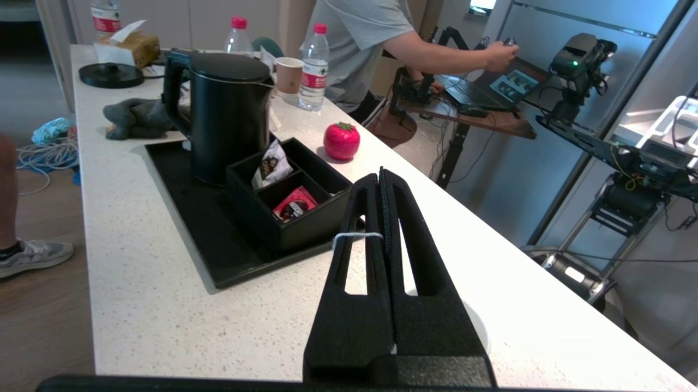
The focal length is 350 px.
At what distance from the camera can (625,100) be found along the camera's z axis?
1335mm

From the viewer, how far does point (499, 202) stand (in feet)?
5.852

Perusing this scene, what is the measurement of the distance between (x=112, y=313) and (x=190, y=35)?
2.046 m

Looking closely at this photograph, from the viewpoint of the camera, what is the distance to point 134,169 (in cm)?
59.2

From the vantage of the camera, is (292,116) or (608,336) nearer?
(608,336)

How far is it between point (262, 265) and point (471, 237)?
0.349 m

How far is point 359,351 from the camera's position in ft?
0.220

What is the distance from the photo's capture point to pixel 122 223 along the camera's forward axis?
48.6 centimetres

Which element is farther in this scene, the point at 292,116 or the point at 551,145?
the point at 551,145

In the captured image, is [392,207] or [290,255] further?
[290,255]

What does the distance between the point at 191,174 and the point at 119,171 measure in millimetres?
112

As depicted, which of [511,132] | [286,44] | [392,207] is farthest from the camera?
[286,44]

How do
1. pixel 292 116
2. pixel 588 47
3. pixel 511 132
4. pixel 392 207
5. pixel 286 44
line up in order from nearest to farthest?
pixel 392 207
pixel 292 116
pixel 588 47
pixel 511 132
pixel 286 44

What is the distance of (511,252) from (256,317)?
413 mm

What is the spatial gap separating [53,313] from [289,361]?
133.7 centimetres

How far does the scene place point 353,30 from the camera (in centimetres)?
120.2

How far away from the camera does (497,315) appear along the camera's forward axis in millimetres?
467

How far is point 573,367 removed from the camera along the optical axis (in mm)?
415

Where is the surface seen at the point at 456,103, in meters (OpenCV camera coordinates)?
(0.405, -0.353, 1.346)

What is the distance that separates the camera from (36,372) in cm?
107.5

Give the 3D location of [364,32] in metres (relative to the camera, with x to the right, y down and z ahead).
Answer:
(0.046, -0.549, 1.187)

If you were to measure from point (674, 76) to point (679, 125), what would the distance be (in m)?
0.488

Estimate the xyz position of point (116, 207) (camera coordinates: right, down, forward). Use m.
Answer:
(-0.342, 0.018, 0.510)
